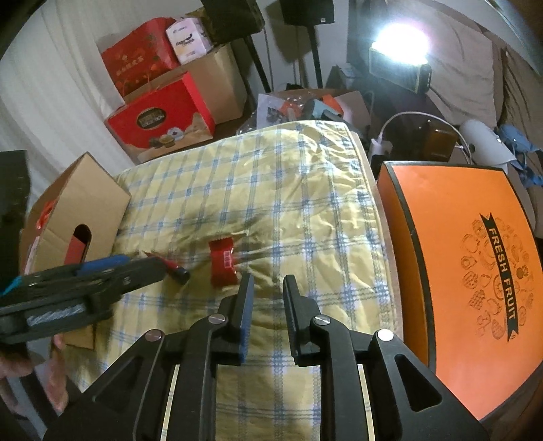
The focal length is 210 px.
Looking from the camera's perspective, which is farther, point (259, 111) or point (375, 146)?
point (259, 111)

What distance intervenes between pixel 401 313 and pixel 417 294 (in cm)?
1.9

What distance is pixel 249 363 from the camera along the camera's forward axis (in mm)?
135

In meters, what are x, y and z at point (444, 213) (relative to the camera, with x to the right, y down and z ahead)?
(0.169, -0.011, 0.143)

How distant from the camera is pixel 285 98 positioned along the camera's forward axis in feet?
1.875

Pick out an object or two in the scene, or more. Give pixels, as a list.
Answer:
- orange fruit box (457, 271)

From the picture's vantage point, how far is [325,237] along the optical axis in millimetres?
175

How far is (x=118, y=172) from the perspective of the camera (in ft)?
1.687

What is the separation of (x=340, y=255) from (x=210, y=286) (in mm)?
115

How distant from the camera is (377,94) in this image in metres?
0.450

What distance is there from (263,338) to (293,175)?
16.1cm

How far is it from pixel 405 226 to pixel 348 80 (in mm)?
692

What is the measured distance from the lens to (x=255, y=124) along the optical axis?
504 millimetres

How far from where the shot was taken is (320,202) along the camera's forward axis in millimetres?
195

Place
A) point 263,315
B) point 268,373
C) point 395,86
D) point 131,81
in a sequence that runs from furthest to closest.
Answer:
point 131,81
point 395,86
point 263,315
point 268,373

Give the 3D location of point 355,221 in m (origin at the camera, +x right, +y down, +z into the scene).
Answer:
(0.080, -0.003, 0.175)

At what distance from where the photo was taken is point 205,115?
56.9 cm

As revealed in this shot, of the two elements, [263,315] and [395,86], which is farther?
[395,86]
